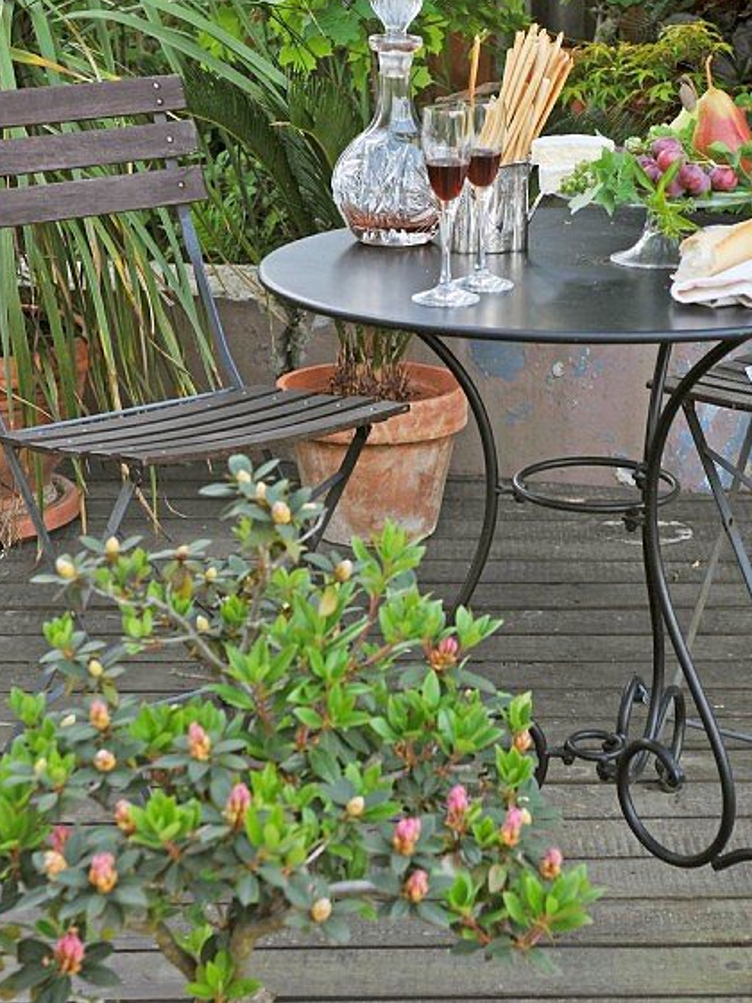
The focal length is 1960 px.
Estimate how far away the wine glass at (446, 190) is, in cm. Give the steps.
Edge pixels: (445, 105), (445, 309)
Real size ≈ 28.5 cm
Apparent size = 309 - 105 = 204 px
Distance = focal length × real size / apparent size = 1960 × 28.5 / 204 = 273.8 cm
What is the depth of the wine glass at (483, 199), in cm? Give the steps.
Edge pixels: (480, 107), (489, 295)
Real size ≈ 26.7 cm
Apparent size = √((489 - 480)² + (295 - 107)²) = 188 px
Distance = focal length × real size / apparent size = 1960 × 26.7 / 188 = 278.4 cm
